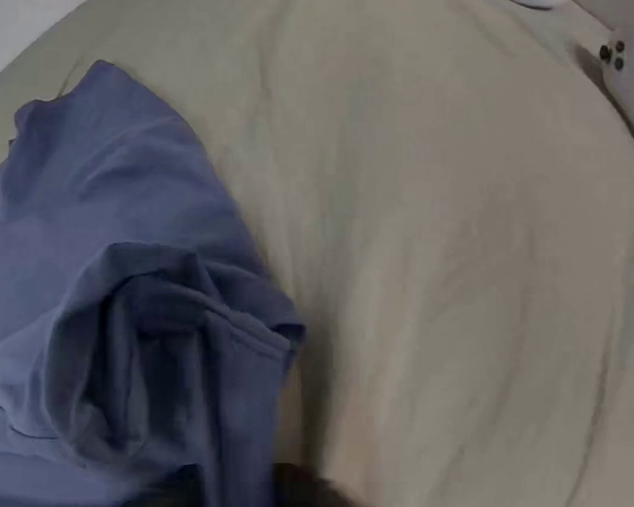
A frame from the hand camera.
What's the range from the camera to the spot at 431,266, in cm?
13.0
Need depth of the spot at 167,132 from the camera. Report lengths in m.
0.182
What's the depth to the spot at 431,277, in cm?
12.9
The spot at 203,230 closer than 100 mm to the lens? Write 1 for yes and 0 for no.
0
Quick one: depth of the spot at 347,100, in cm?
17.8
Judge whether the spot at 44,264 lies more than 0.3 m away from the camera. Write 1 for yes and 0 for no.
0
